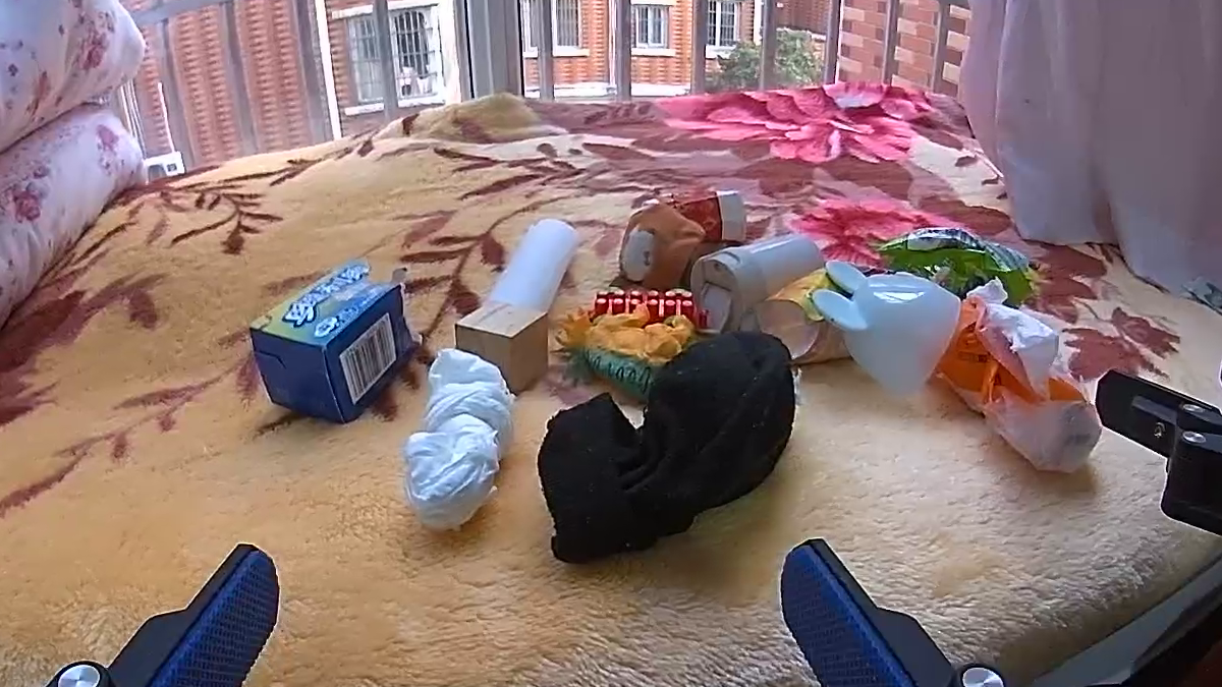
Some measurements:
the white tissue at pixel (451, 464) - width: 1.2 in.
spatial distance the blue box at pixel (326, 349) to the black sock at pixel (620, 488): 5.8 in.
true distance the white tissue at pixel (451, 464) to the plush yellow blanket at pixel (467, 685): 3.0 in.
